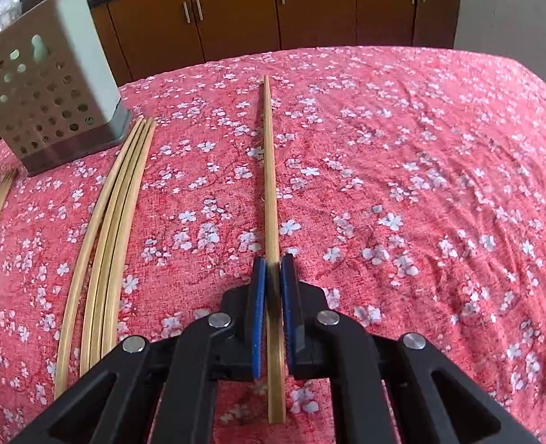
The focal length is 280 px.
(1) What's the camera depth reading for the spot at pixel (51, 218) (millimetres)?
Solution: 167
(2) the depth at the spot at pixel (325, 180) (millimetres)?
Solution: 166
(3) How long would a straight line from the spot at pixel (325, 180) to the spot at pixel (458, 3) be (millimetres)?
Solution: 1876
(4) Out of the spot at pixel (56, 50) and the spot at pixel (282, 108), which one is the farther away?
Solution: spot at pixel (282, 108)
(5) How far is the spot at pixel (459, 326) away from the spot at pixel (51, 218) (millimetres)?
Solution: 273
